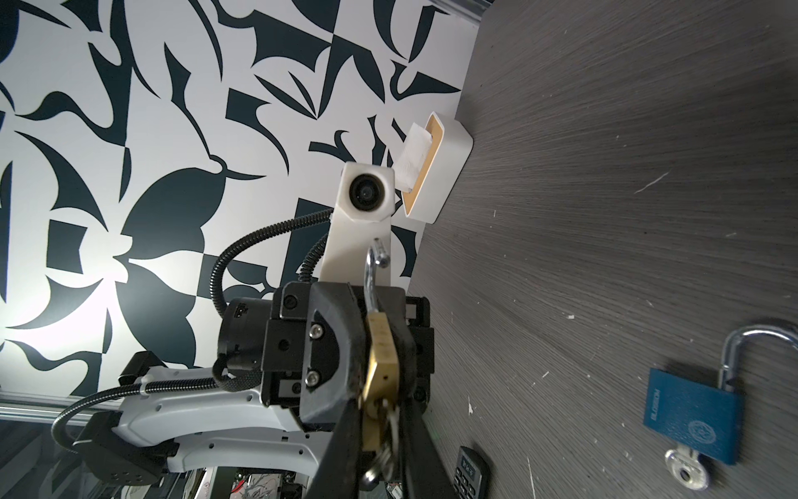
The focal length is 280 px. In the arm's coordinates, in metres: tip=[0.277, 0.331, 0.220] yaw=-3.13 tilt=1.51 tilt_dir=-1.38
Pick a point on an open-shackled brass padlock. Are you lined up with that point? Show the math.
Open-shackled brass padlock: at (379, 358)
Going straight down, the gripper lands at: (765, 480)
Offset right in the image ≈ 0.024 m (measured in the arm's xy plane; from this camera angle, the point appears left of the landing spot)
Offset up in the image ≈ 0.003 m
Image right, in the arm's axes = (cos(yaw), sin(yaw)) = (cos(-3.13), sin(-3.13)) = (-1.000, -0.012)
Image up, in the arm's axes = (-sin(yaw), cos(yaw)) = (0.012, -1.000)
Move = offset right × image right + offset up × image up = 0.024 × (-1.000, -0.012) + 0.003 × (0.012, -1.000) = (-0.024, -0.003) m
Target = tip + move = (0.277, 0.331) + (-0.024, -0.003) = (0.253, 0.328) m
Length of the move = √((-0.024)² + (-0.003)²) = 0.024 m
Lined up (within 0.02 m)? 0.024 ≥ 0.02, so no
